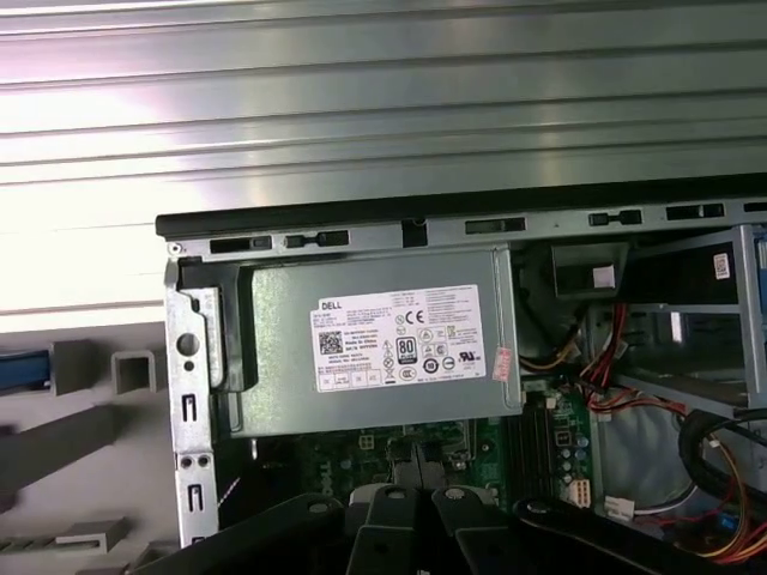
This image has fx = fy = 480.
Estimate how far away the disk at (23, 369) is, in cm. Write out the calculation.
Physical span ≈ 2.3 cm
Edges: (22, 354), (26, 388)
Span in pixels = √((26 − 22)² + (388 − 354)²) = 34 px
Distance = focal length × physical span / span in pixels = 480 × 2.3 / 34 = 32.5 cm
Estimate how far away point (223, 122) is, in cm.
37.4
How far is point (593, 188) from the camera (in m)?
0.209
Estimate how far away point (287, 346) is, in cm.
21.4
